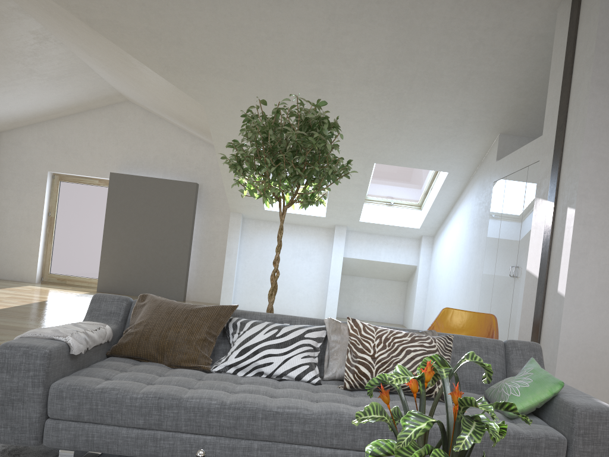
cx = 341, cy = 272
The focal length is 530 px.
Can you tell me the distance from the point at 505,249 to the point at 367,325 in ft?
11.9

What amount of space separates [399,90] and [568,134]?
2279 millimetres

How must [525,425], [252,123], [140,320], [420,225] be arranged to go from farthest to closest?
[420,225] > [252,123] > [140,320] > [525,425]

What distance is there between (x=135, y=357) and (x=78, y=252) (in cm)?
880

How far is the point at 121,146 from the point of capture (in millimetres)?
10135

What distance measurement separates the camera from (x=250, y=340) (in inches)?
104

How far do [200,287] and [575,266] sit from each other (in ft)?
25.3

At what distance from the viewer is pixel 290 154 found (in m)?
3.01

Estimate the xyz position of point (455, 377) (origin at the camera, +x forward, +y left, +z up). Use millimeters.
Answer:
(1374, -299, -274)

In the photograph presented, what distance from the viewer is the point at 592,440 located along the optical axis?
216 centimetres

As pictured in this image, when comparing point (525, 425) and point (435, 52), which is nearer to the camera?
point (525, 425)

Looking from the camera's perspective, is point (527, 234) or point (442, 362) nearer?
point (442, 362)

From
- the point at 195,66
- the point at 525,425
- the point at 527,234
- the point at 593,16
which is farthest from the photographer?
the point at 195,66

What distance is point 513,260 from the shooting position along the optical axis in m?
5.54

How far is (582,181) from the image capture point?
3.98m

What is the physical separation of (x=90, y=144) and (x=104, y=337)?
29.0ft

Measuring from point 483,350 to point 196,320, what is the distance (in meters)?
1.56

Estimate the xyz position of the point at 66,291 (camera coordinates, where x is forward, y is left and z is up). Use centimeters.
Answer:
(921, 479, -34)

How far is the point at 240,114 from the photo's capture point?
21.8 ft

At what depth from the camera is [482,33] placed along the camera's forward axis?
16.7 feet

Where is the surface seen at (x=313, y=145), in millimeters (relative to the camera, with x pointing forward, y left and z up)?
(3001, 159, 721)

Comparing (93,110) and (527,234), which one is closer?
(527,234)

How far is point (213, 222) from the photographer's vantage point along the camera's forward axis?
33.6 feet
